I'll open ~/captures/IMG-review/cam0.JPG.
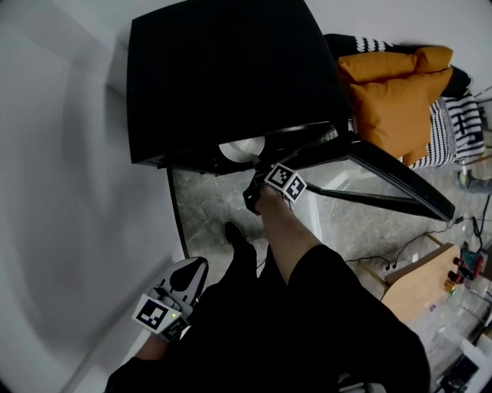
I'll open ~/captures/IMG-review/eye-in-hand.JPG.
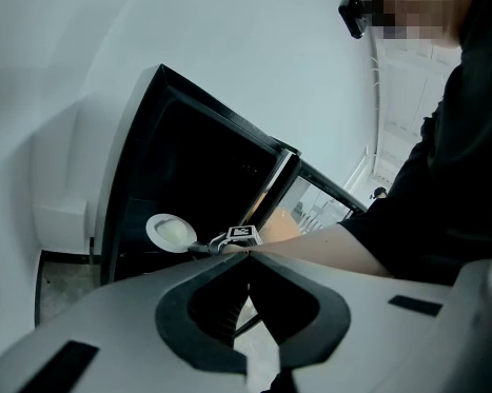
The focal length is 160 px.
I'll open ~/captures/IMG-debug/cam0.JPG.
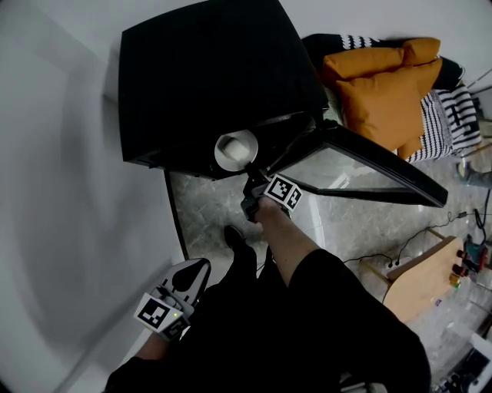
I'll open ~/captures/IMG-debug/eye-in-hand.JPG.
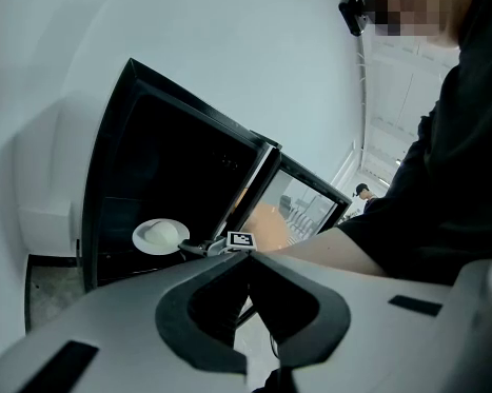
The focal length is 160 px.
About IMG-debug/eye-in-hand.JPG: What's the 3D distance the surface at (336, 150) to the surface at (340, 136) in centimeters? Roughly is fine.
26 cm.
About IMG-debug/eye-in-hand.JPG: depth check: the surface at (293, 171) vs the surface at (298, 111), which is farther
The surface at (298, 111).
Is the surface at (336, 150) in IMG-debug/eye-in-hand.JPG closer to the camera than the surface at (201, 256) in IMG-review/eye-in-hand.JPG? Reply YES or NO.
NO.
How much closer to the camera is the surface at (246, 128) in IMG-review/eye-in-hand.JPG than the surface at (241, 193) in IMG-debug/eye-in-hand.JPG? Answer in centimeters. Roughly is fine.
18 cm.
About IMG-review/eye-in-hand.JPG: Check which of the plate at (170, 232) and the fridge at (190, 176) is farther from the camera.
The fridge.
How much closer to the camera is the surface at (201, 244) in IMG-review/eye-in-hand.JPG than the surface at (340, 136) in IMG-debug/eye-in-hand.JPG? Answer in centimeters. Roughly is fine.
183 cm.
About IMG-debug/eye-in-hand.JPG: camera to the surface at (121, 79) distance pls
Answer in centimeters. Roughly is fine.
14 cm.
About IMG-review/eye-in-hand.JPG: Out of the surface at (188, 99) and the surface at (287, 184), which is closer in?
The surface at (188, 99).
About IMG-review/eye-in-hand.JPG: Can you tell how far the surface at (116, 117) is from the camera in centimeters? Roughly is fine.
47 cm.
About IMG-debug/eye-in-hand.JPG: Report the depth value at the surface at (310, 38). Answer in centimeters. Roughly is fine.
79 cm.
